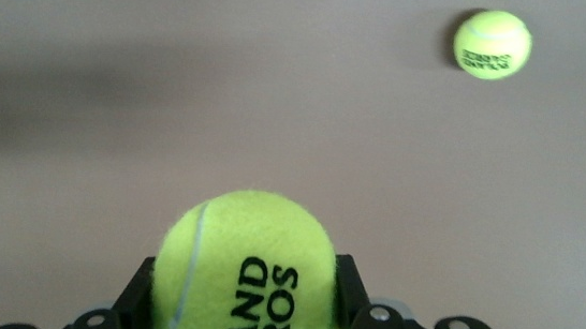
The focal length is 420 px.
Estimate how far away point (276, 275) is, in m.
0.129
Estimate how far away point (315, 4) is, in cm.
43.2
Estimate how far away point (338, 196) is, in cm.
54.4
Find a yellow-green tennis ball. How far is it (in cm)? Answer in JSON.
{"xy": [492, 41], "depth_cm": 39.7}
